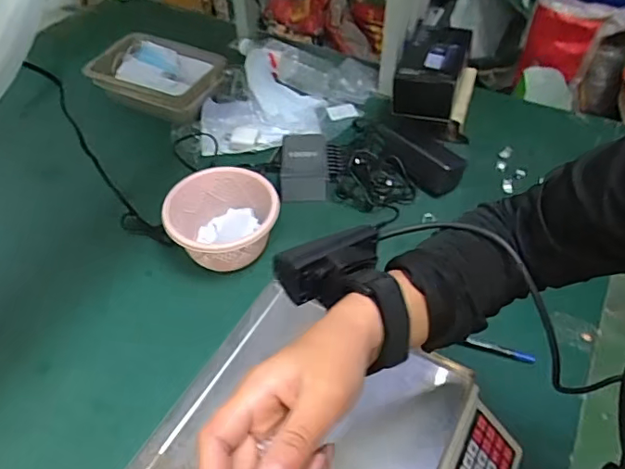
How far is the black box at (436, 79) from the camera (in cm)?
92.6
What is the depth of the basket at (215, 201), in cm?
73.5
